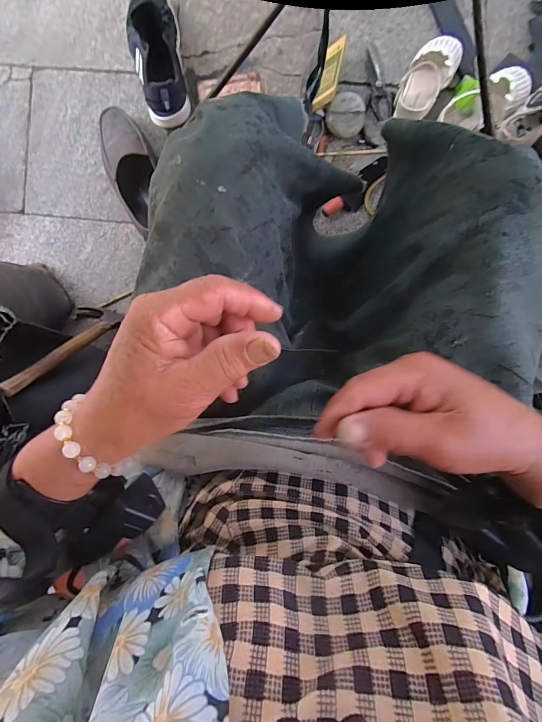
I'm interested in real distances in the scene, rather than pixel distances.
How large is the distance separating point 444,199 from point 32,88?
867 mm

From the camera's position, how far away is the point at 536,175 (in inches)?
10.88

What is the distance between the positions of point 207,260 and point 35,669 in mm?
254

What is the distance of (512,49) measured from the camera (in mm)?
642

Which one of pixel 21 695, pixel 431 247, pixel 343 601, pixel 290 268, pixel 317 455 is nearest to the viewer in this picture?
pixel 21 695

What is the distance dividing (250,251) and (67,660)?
27.3 centimetres

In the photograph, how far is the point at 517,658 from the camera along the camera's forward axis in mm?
175

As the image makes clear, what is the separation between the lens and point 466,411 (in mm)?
189

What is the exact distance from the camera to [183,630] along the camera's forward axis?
0.16 m

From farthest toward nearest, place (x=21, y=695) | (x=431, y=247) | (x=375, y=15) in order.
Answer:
1. (x=375, y=15)
2. (x=431, y=247)
3. (x=21, y=695)

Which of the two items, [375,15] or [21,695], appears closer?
[21,695]

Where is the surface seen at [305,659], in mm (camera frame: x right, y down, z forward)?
(17, 144, 170)

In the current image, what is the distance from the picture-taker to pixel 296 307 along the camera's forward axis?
1.340 ft

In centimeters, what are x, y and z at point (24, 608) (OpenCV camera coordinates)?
(-16.3, 16.3, 23.1)

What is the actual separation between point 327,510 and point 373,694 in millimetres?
94

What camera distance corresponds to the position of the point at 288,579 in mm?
201

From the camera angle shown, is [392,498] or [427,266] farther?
[427,266]

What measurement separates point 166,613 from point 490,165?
1.249 ft

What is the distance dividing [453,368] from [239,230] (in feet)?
0.61

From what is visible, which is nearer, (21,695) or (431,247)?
(21,695)

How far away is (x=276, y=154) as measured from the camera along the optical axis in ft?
0.97

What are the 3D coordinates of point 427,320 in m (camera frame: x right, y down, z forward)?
(0.133, -0.035, 0.299)

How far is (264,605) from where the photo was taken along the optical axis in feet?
0.60
